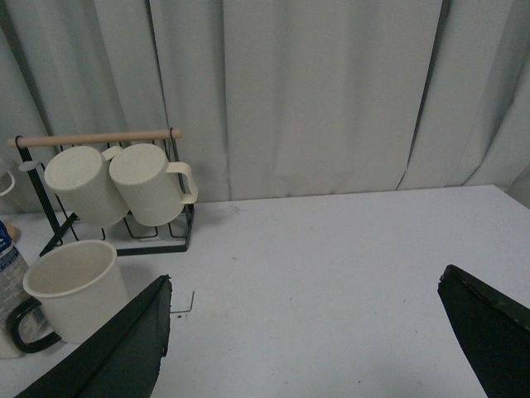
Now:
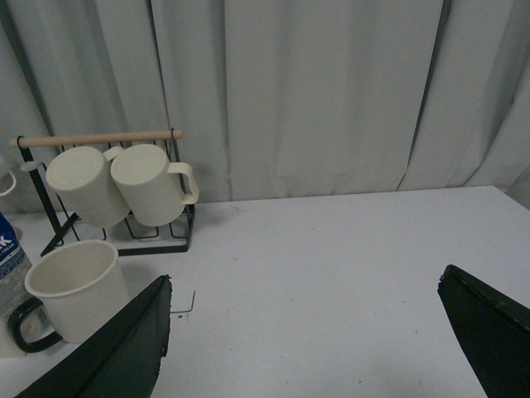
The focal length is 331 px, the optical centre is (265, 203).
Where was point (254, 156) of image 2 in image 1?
[253, 155]
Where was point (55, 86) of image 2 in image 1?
[53, 86]
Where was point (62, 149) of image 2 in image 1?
[61, 149]
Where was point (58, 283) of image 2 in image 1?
[57, 284]
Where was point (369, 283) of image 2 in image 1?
[369, 282]
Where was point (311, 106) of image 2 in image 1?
[311, 105]
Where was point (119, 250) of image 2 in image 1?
[118, 250]
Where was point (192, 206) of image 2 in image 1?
[191, 206]
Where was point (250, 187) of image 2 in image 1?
[249, 187]
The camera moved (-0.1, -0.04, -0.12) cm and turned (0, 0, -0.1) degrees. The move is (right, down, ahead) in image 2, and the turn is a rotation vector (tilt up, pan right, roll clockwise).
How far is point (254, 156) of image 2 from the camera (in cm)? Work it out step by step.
Same point in image 1: (253, 155)
Lens distortion: small
Without the rotation = (253, 155) rotated by (0, 0, 0.1) degrees = (253, 155)
Parallax in x = 253 - 254 = -1 px, too small to triangulate
Depth by eye: about 58.8 cm
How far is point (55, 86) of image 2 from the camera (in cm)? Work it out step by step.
Same point in image 1: (53, 86)
Lens distortion: small
Without the rotation = (53, 86) rotated by (0, 0, 0.1) degrees = (53, 86)
Parallax in x = 53 - 55 = -2 px, too small to triangulate
Depth by eye: about 49.7 cm
